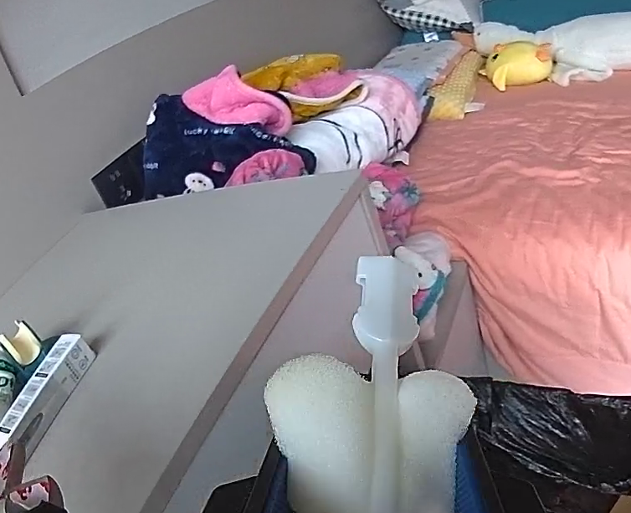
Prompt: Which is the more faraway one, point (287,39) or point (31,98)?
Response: Point (287,39).

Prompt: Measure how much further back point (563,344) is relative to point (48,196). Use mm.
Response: 129 millimeters.

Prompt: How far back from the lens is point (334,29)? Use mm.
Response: 1486 millimeters.

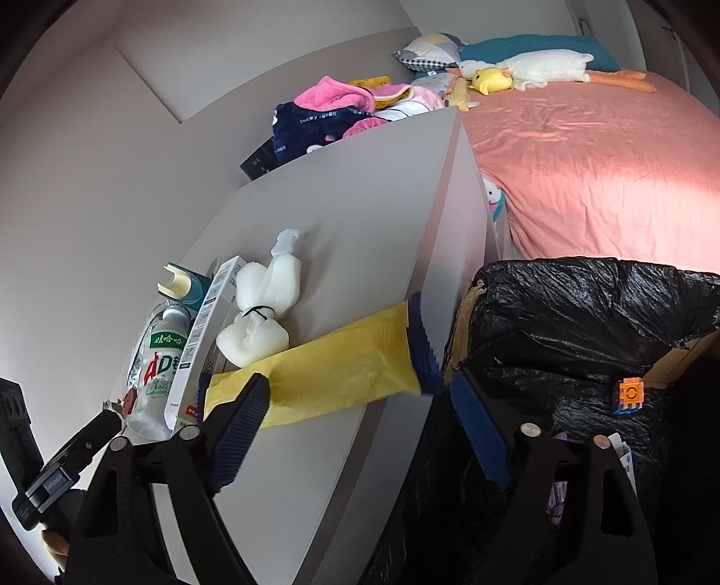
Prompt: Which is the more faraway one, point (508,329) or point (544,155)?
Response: Point (544,155).

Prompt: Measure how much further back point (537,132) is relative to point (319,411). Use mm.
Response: 479 millimeters.

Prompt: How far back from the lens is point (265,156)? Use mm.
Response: 591 millimeters.

